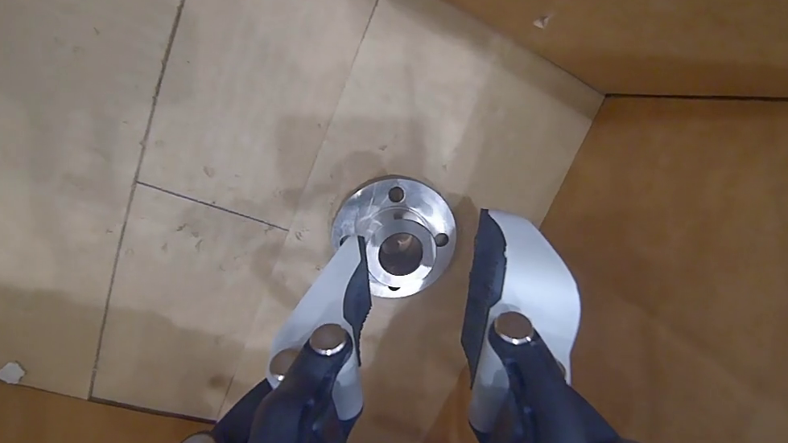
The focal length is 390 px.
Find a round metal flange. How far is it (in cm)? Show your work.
Position in the image: (406, 225)
Edge pixels: (359, 188), (436, 279)
Size in the image = √((436 − 359)² + (279 − 188)²) = 119 px
Real size ≈ 5.3 cm
Distance = focal length × real size ÷ size in the image = 390 × 5.3 ÷ 119 = 17.4 cm
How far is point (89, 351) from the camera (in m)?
0.17
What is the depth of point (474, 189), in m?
0.18
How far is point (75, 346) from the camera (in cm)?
16.5
